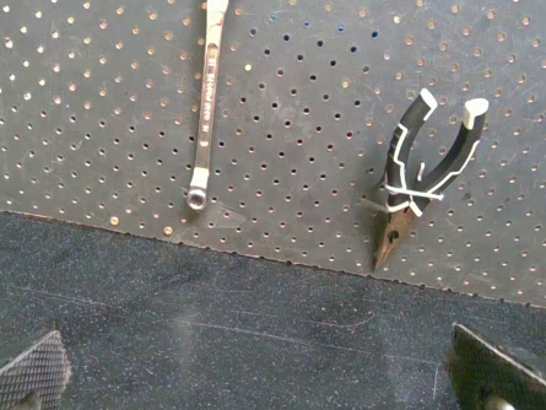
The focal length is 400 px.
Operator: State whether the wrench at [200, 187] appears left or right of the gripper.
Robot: Left.
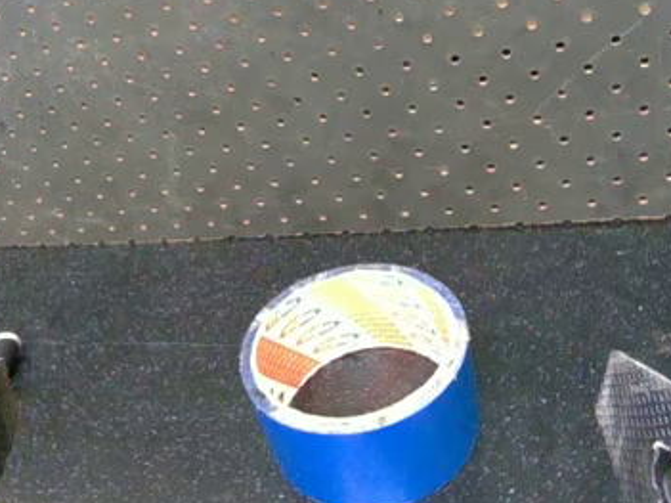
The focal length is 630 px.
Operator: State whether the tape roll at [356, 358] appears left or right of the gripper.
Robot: Right.
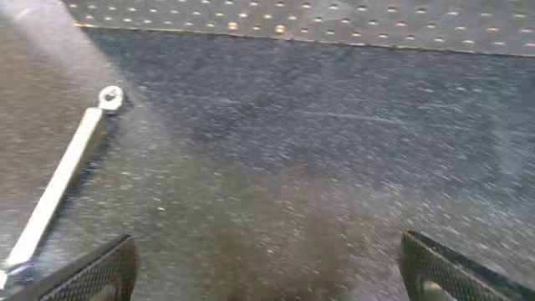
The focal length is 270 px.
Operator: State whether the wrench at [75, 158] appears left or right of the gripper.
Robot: Left.
